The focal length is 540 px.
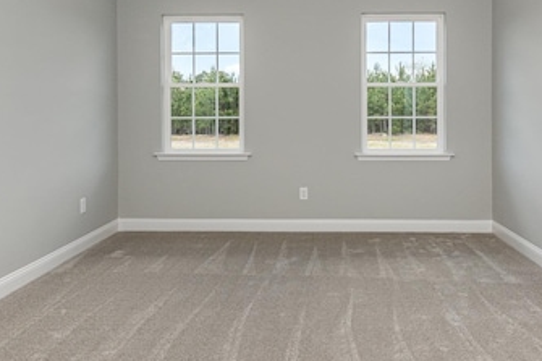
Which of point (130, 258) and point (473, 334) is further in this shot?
point (130, 258)

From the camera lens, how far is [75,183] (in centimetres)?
464

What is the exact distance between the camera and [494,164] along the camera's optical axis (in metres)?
5.16

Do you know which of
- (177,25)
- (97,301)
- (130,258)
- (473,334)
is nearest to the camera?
(473,334)

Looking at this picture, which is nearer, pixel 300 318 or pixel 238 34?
pixel 300 318

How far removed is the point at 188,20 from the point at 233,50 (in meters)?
0.55

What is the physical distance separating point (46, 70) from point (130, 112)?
1442mm

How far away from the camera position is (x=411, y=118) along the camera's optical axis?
5.31 m

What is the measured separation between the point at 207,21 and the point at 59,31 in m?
1.58

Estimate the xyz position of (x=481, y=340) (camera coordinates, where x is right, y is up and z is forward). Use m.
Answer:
(1.08, -0.81, 2.82)

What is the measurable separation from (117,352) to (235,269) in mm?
1479

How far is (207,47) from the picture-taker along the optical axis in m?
5.39

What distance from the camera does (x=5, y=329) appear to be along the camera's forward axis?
3.12m

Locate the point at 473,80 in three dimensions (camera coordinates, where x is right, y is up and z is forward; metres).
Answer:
(1.99, 0.99, 5.13)

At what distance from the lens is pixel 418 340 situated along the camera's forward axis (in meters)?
2.84

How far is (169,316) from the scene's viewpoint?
326 centimetres

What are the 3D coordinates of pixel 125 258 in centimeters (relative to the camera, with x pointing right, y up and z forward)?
(-117, -61, 457)

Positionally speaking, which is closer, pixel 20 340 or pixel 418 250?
pixel 20 340

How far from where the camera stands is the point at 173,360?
8.83 feet

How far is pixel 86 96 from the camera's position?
4.75m

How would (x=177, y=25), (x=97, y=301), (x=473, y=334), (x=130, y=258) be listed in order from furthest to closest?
(x=177, y=25) → (x=130, y=258) → (x=97, y=301) → (x=473, y=334)

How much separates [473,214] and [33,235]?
3.90 m

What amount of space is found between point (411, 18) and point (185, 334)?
372cm
